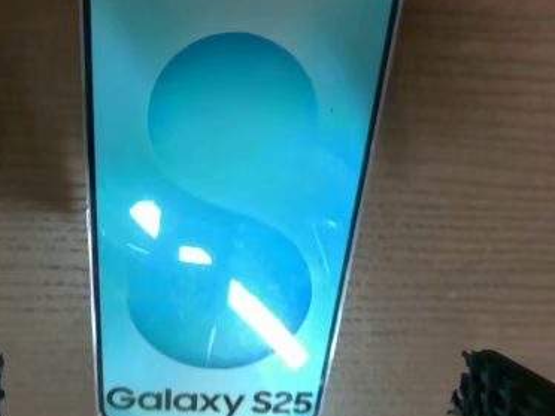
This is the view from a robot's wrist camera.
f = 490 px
What's the distance to the spot at (29, 404) from the camera position?
(A) 11.1 inches
(B) 5.8 inches
(C) 21.1 inches
(D) 3.0 inches
(B) 5.8 inches
i need the depth for the spot at (81, 291)
(A) 5.3 inches
(B) 23.5 inches
(C) 2.5 inches
(D) 11.2 inches
(A) 5.3 inches
Checking: how far is the spot at (51, 203) from my camera right now?
(A) 2.4 inches
(B) 4.8 inches
(C) 18.7 inches
(D) 9.5 inches
(B) 4.8 inches
How far does the spot at (58, 354) sit from the spot at (510, 108)?
(A) 5.8 inches
(B) 2.9 inches
(C) 11.4 inches
(D) 1.5 inches
(A) 5.8 inches
If I'm looking through this camera, how far away is the spot at (237, 367)?
(A) 5.7 inches
(B) 3.9 inches
(C) 8.2 inches
(D) 12.0 inches
(A) 5.7 inches
Range to the spot at (58, 354)?
(A) 3.5 inches
(B) 9.0 inches
(C) 5.6 inches
(C) 5.6 inches
What distance is the spot at (510, 108) from the camera at?
(A) 5.3 inches
(B) 2.7 inches
(C) 10.2 inches
(A) 5.3 inches
In this picture, how far from the camera is the spot at (211, 395)?
(A) 1.2 inches
(B) 5.8 inches
(C) 2.7 inches
(D) 0.6 inches
(B) 5.8 inches
